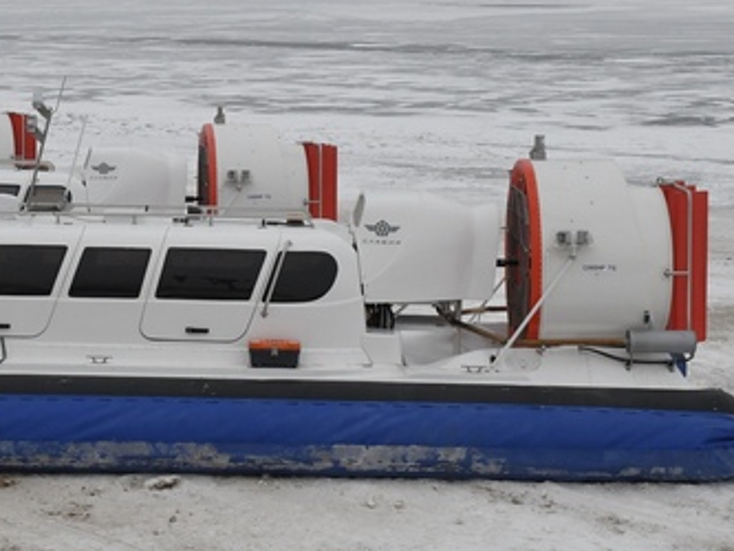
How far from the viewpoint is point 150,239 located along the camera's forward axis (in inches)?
358

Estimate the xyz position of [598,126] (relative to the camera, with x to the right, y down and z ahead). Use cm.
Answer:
(376, -245, 2658)

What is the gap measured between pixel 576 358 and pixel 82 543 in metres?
3.19

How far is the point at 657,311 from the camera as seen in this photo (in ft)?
30.6

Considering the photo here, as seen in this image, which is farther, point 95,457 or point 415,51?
point 415,51

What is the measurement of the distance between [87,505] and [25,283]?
1504 millimetres

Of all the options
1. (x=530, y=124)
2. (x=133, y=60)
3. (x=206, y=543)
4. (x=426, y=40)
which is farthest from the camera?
(x=426, y=40)

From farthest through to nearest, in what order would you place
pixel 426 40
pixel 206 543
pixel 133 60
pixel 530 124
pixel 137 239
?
pixel 426 40, pixel 133 60, pixel 530 124, pixel 137 239, pixel 206 543

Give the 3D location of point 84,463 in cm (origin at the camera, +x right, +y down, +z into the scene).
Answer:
(-151, 101, 846)

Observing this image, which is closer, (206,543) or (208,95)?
(206,543)

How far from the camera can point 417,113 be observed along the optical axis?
28242 millimetres

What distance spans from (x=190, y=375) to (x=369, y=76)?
93.5ft

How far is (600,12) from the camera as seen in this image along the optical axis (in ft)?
251

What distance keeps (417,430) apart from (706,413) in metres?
1.59

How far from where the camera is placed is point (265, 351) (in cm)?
882

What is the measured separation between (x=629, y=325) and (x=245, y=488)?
244 centimetres

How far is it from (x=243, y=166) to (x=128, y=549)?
496cm

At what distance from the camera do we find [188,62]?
4100cm

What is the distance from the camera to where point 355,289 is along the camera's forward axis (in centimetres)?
915

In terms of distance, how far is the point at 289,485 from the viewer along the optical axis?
857 cm

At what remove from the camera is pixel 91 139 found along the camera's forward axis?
76.5 feet

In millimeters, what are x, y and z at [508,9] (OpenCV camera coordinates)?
(6872, -13046, 78855)

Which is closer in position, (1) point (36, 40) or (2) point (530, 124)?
(2) point (530, 124)
